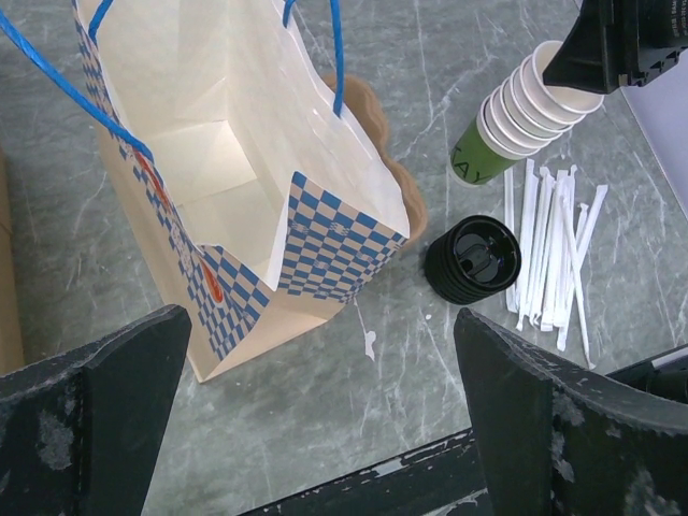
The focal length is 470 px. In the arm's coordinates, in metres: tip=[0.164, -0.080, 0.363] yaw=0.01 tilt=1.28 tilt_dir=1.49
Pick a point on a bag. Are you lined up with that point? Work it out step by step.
Bag: at (253, 177)
Spot straight below the gripper: (227, 401)
Error right in the picture ≈ 0.005 m
Error up in the picture ≈ 0.253 m
Picture right, in the arm's axes = (cos(yaw), sin(yaw)) = (cos(0.01), sin(0.01)) = (1.000, 0.010)
Picture up, in the arm's axes = (-sin(yaw), cos(yaw)) = (-0.010, 1.000)
Move = error right × picture right + error up × picture up = 0.005 × (1.000, 0.010) + 0.253 × (-0.010, 1.000) = (0.002, 0.253) m
Target = tip + move = (0.164, -0.080) + (0.002, 0.253) = (0.166, 0.173) m
Distance to move = √(0.002² + 0.253²) = 0.253 m
Lined up (within 0.02 m)? 0.253 ≥ 0.02, so no
